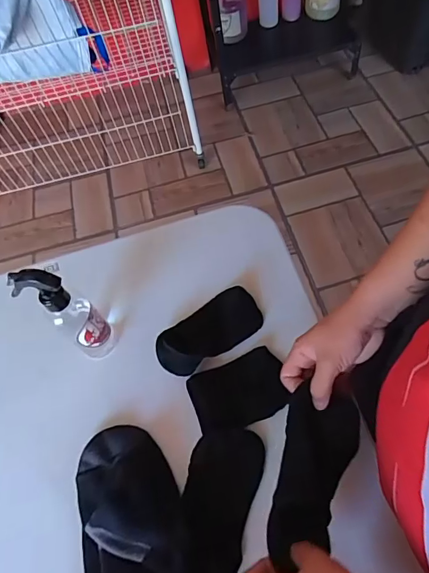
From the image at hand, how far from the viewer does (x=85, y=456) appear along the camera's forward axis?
0.543 metres

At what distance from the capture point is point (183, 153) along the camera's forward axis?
163.6cm

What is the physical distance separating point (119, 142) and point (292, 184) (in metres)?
0.740

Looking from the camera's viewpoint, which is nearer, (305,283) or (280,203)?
(305,283)

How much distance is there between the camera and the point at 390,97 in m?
1.662

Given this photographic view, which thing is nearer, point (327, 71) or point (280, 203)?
point (280, 203)

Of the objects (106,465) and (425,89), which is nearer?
(106,465)

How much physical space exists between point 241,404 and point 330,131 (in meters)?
1.405

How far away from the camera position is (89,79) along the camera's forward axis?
1.242m

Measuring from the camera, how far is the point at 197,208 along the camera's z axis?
156.9cm

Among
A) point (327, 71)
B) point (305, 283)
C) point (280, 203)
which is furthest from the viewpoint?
point (327, 71)

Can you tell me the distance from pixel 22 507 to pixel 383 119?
167.0cm

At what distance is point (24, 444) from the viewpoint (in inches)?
32.41

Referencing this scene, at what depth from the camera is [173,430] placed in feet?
1.770

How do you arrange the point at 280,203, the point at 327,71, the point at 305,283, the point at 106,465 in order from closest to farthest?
1. the point at 106,465
2. the point at 305,283
3. the point at 280,203
4. the point at 327,71

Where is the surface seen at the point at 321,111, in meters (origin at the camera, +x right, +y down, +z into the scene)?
(0.465, -0.770, 1.694)

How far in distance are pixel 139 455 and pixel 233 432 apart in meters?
0.107

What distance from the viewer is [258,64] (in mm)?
1641

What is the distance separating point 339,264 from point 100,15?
4.157ft

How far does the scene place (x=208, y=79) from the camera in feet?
6.130

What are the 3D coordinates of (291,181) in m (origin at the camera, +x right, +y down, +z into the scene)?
(0.296, -0.417, 1.558)

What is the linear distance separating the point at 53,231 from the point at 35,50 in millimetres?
675

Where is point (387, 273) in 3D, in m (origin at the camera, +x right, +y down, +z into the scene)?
(0.171, -0.019, 0.412)
